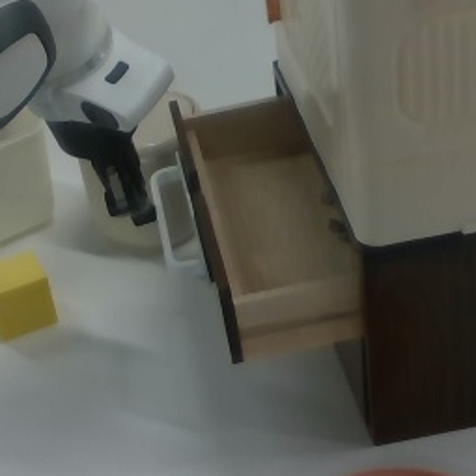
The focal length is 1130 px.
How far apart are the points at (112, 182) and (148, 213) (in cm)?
9.0
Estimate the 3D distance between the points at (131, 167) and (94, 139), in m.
0.07
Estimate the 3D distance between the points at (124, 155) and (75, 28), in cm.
15.7
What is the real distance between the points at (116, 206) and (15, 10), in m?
0.22
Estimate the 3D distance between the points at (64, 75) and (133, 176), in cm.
16.4
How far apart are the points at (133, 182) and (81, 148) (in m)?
0.08
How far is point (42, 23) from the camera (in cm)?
79.7
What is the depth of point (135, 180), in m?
0.99
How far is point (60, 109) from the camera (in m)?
0.87
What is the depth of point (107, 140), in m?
0.92
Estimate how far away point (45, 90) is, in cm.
86.2
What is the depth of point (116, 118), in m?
0.85
